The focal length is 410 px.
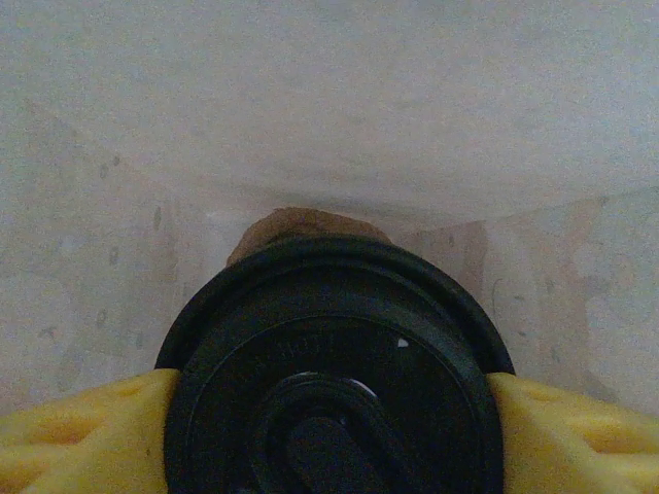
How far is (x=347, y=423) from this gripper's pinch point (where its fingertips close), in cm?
1.6

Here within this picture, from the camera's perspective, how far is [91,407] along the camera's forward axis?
0.237ft

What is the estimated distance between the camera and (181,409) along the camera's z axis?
0.253 ft

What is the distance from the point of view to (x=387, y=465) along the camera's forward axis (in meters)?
0.08

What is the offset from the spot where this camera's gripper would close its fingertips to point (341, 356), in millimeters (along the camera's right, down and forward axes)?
(1, -12, -15)

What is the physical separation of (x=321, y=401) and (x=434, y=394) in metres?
0.02

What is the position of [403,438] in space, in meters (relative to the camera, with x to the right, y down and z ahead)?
(0.015, 0.037, 0.078)

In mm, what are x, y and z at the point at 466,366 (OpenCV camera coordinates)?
(27, 23, 78)

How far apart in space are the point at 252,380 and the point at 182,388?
0.044ft

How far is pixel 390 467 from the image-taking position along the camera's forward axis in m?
0.08

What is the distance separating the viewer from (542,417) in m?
0.07

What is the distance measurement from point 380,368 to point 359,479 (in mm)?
22

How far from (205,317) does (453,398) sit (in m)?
0.06

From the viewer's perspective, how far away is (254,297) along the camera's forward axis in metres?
0.08

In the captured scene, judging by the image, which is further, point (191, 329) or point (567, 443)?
point (191, 329)

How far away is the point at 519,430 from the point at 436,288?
0.03 metres

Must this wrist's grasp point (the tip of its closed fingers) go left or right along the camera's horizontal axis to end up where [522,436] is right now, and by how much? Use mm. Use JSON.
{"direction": "right", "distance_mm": 34}

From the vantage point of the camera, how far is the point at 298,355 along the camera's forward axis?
7.9 centimetres

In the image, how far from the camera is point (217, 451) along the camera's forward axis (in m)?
0.08

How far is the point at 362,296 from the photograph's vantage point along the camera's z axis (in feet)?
0.25

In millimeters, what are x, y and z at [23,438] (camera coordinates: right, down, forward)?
(-48, 30, 64)

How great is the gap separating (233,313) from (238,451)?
27 mm
